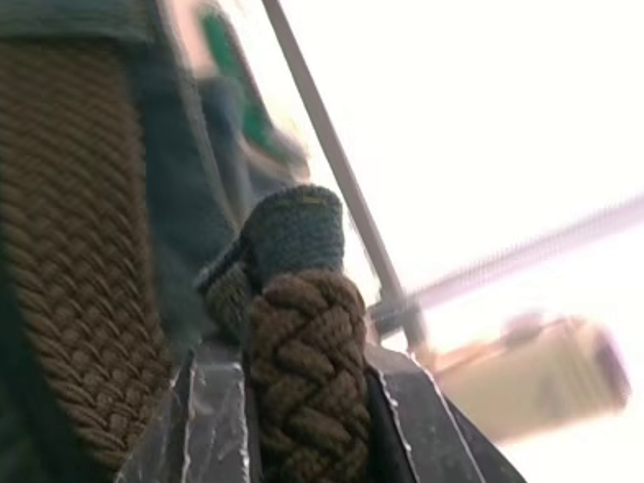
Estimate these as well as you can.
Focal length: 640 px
camera to the point at (415, 292) distance pls
Answer:
Approximately 32.8 inches.
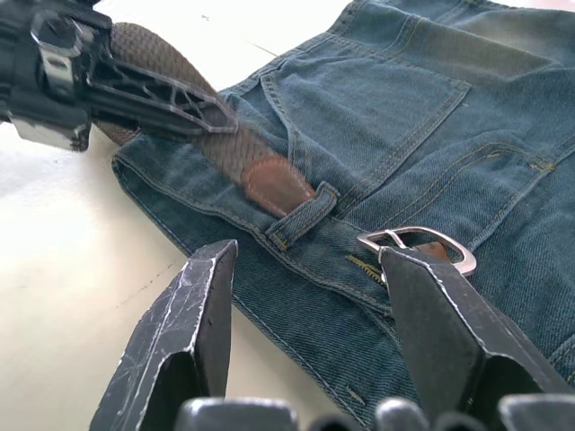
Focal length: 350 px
camera to the point at (348, 283) distance pls
Answer:
Approximately 6.2 inches.
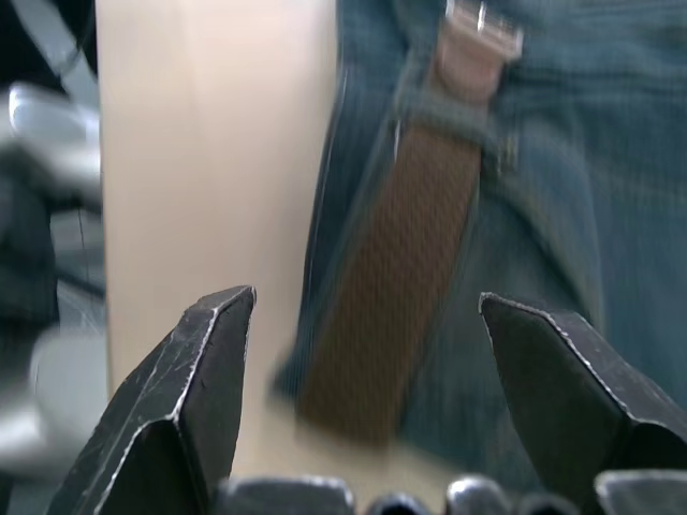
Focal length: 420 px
camera to the point at (265, 75) distance pls
Answer:
Approximately 8.1 inches.
